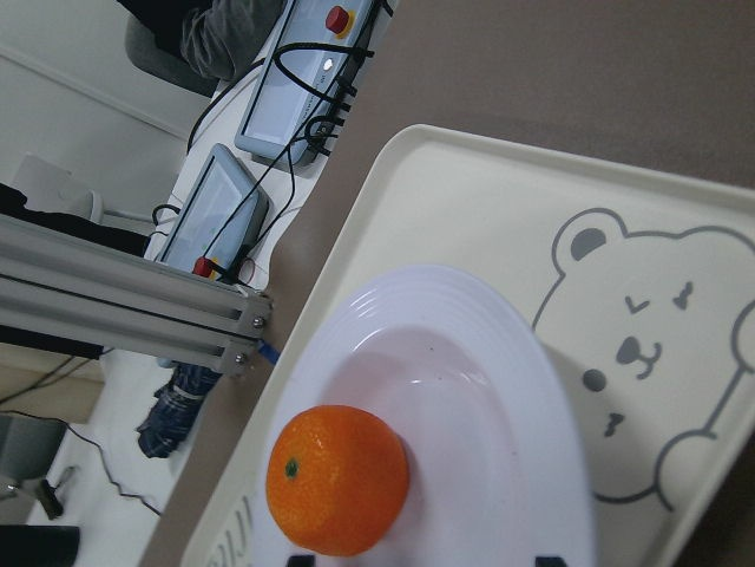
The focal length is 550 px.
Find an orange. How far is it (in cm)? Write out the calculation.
Position in the image: (336, 484)
Edges: (271, 458), (403, 502)
Apparent span = sqrt((403 - 271)^2 + (502 - 458)^2) = 139 px
Physical span ≈ 5.8 cm
Distance from the camera = focal length * physical span / apparent span = 550 * 5.8 / 139 = 22.9 cm
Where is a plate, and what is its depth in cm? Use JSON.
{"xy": [426, 349], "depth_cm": 24.0}
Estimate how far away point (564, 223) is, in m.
0.26
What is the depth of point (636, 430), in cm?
21.2
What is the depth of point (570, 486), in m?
0.16
